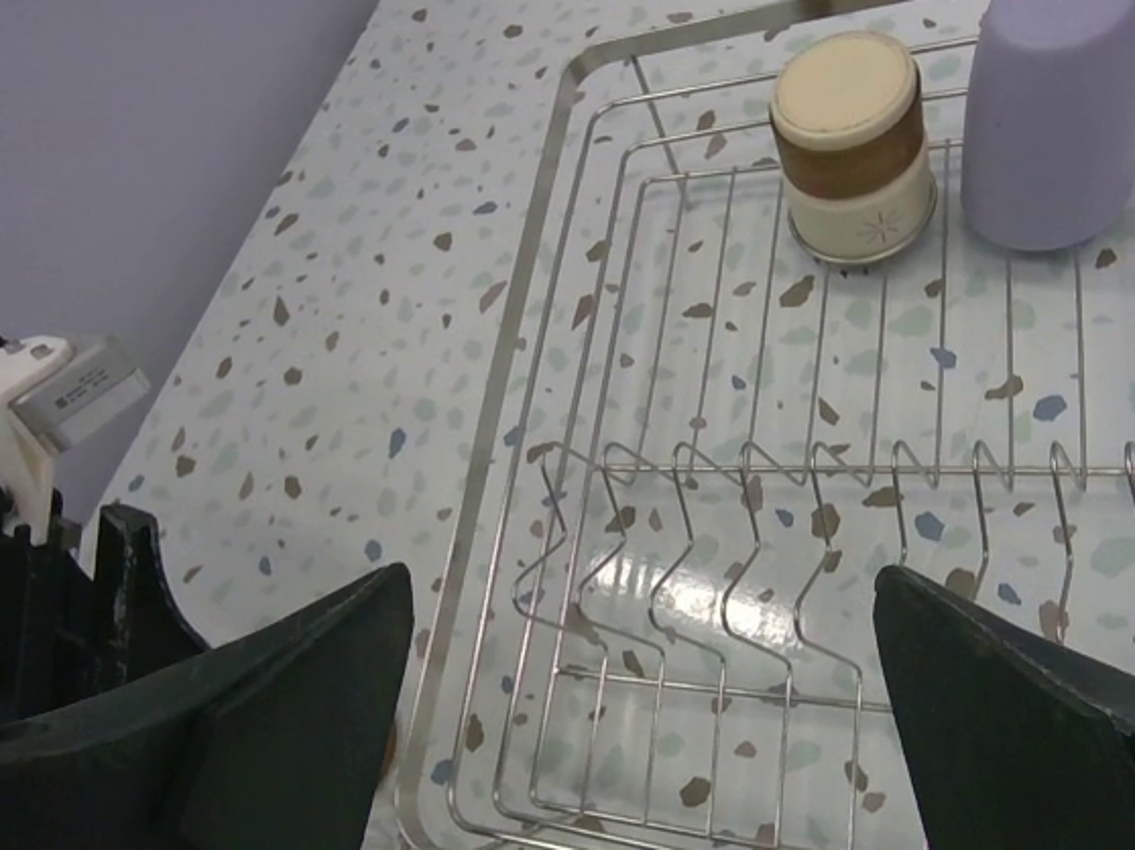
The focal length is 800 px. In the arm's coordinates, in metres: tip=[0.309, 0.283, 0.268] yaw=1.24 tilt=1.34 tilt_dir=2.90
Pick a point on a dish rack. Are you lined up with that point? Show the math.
Dish rack: pixel (729, 426)
Spot straight below the gripper: (849, 755)
Error right in the picture ≈ -0.045 m
Error up in the picture ≈ 0.175 m
Picture right, in the arm's axes = (cos(yaw), sin(yaw)) = (cos(1.24), sin(1.24)) = (0.325, 0.946)
Picture up, in the arm's axes = (-sin(yaw), cos(yaw)) = (-0.946, 0.325)
Move = error right · picture right + error up · picture up = -0.045 · (0.325, 0.946) + 0.175 · (-0.946, 0.325) = (-0.180, 0.014) m
Goal = tip + move = (0.309, 0.283) + (-0.180, 0.014) = (0.129, 0.297) m
Length of the move = √((-0.180)² + 0.014²) = 0.181 m
Lined up (within 0.02 m)? 0.181 ≥ 0.02, so no
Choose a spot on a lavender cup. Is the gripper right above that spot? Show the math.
Lavender cup: pixel (1054, 96)
Spot straight below the gripper: (849, 755)
Error right in the picture ≈ 0.124 m
Error up in the picture ≈ 0.226 m
Picture right, in the arm's axes = (cos(yaw), sin(yaw)) = (cos(1.24), sin(1.24)) = (0.325, 0.946)
Picture up, in the arm's axes = (-sin(yaw), cos(yaw)) = (-0.946, 0.325)
Move = error right · picture right + error up · picture up = 0.124 · (0.325, 0.946) + 0.226 · (-0.946, 0.325) = (-0.173, 0.191) m
Goal = tip + move = (0.309, 0.283) + (-0.173, 0.191) = (0.136, 0.474) m
Length of the move = √((-0.173)² + 0.191²) = 0.258 m
Lined up (within 0.02 m)? 0.258 ≥ 0.02, so no
